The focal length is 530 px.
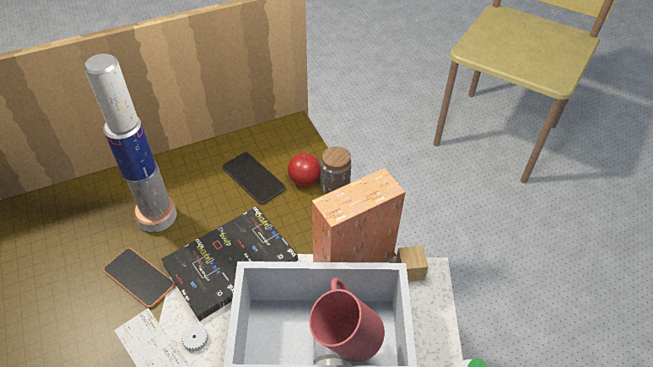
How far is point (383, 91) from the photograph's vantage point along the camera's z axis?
8.178ft

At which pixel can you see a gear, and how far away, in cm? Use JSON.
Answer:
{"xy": [195, 338], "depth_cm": 96.5}

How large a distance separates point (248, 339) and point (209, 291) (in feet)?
0.398

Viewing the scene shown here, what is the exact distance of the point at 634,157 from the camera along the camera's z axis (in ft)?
7.304

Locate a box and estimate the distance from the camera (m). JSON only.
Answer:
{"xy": [155, 355], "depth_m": 0.879}

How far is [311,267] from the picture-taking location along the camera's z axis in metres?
0.941

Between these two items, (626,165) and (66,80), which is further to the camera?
(626,165)

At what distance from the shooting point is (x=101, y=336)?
98.1cm

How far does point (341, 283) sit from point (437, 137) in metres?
1.441

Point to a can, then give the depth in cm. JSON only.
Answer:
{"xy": [110, 92], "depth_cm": 86.3}

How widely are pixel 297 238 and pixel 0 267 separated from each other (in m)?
0.607

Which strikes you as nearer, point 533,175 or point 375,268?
point 375,268

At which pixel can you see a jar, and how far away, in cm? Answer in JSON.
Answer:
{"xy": [335, 169], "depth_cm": 112.4}

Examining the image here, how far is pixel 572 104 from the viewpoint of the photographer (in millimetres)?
2442

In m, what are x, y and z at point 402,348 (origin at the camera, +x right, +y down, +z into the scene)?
(0.127, 0.274, 0.890)

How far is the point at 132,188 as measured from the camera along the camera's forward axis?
1.048m

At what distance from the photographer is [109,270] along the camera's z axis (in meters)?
1.063

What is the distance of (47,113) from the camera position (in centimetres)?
108.9

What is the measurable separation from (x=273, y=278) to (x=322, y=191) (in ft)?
0.965

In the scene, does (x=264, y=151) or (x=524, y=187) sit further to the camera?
(x=524, y=187)

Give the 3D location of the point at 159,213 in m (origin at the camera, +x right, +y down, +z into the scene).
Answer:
(-0.348, 0.062, 1.109)
